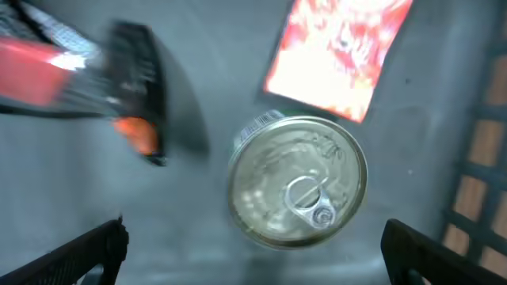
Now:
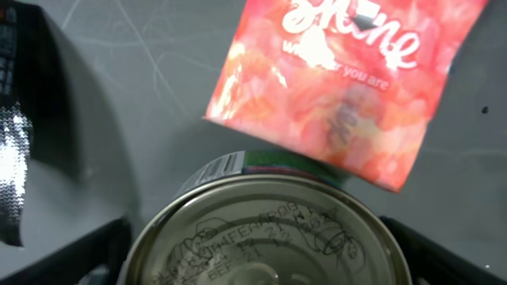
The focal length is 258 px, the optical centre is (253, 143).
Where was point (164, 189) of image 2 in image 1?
[223, 137]
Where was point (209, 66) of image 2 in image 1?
[252, 60]
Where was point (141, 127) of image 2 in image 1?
[209, 99]
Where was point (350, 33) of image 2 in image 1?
[338, 48]
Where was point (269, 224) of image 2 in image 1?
[299, 143]
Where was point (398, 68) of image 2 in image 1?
[359, 63]
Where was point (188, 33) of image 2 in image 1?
[239, 39]
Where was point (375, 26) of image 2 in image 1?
[349, 44]
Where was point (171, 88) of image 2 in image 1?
[228, 73]
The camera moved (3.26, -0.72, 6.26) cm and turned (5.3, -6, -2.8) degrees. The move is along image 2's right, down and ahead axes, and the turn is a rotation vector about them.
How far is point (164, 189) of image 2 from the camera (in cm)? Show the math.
Same point in image 1: (223, 137)
Lens distortion: small
With the camera's turn undone = (223, 137) rotated by (-5.3, 6, 2.8) degrees = (250, 160)
Disparity in x = 250 - 164 = 86 px
Pixels from centre = 250 - 253 = -3 px
Depth = (focal length * move right - pixels from centre * move ahead) / disparity = (258 * 3.26 - (-3) * 6.26) / 86 = (841.08 - (-18.78)) / 86 = 859.86 / 86 = 10.0 cm
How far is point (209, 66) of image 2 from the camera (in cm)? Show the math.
Same point in image 1: (252, 60)
Lens distortion: small
With the camera's turn undone = (252, 60) rotated by (-5.3, 6, 2.8) degrees = (282, 86)
Disparity in x = 282 - 209 = 73 px
Pixels from centre = 282 - 253 = 29 px
Depth = (focal length * move right - pixels from centre * move ahead) / disparity = (258 * 3.26 - 29 * 6.26) / 73 = (841.08 - 181.54) / 73 = 659.54 / 73 = 9.0 cm
